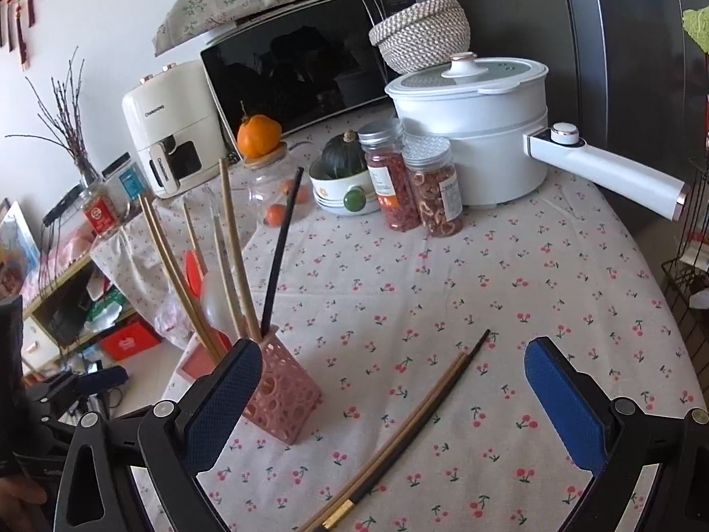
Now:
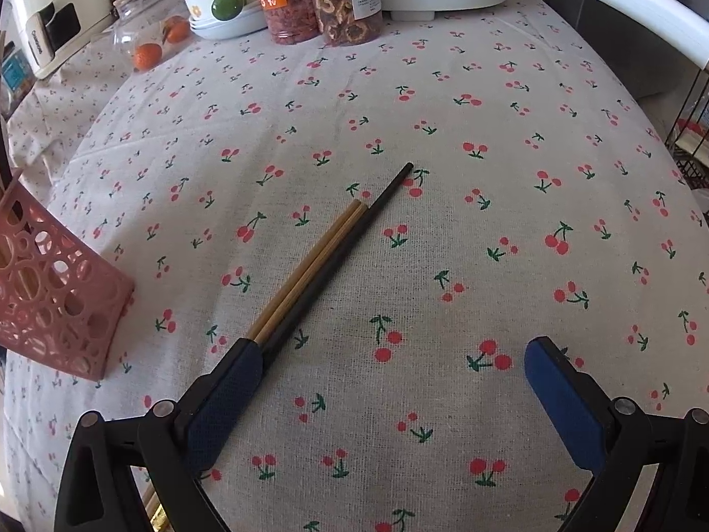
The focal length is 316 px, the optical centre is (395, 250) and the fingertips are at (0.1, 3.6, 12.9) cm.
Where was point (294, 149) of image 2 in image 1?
[422, 320]
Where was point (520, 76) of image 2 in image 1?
[554, 255]
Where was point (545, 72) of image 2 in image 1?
[571, 246]
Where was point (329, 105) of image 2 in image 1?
[439, 290]
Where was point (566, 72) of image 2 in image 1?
[585, 241]
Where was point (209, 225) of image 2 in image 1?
[375, 362]
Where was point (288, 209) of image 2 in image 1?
[425, 356]
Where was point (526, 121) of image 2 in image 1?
[554, 292]
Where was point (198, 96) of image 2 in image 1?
[341, 268]
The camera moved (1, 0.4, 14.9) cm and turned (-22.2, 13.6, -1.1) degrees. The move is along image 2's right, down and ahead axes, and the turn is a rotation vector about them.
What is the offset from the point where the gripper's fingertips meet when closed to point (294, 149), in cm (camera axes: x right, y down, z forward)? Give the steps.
Match in image 1: (422, 320)
Lens distortion: too large to triangulate
Depth by eye ≈ 17.0 cm
Right of the camera ≈ -5.9 cm
Down from the camera ≈ -5.9 cm
Offset = (right, down, depth) - fingertips = (-5.9, -5.9, 17.0) - (0.1, 3.6, 12.9) = (-6.0, -9.5, 4.1) cm
Would the fingertips close on that exact spot? no
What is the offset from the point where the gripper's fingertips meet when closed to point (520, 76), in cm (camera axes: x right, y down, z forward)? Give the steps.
Match in image 1: (554, 255)
Lens distortion: too large to triangulate
Depth by eye ≈ 19.6 cm
Right of the camera ≈ 9.4 cm
Down from the camera ≈ -13.0 cm
Offset = (right, down, depth) - fingertips = (9.4, -13.0, 19.6) - (0.1, 3.6, 12.9) = (9.3, -16.6, 6.7) cm
Would the fingertips close on that exact spot? no
